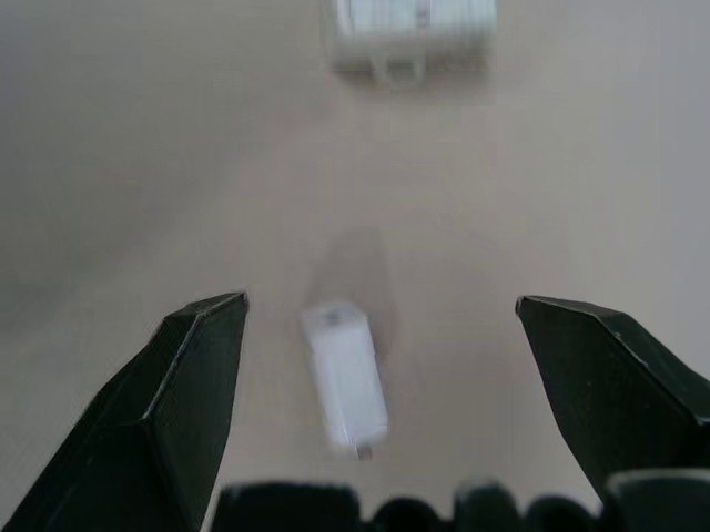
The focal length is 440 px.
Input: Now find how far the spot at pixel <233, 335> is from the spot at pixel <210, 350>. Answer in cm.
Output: 1.7 centimeters.
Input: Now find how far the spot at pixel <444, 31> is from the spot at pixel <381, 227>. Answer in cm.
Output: 8.0 centimeters.
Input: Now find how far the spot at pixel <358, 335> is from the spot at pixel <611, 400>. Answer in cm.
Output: 10.1 centimeters.
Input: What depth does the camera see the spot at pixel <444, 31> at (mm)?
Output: 162 millimeters.
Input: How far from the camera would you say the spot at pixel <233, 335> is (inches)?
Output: 3.8 inches.
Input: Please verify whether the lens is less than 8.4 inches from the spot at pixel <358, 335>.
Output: Yes.
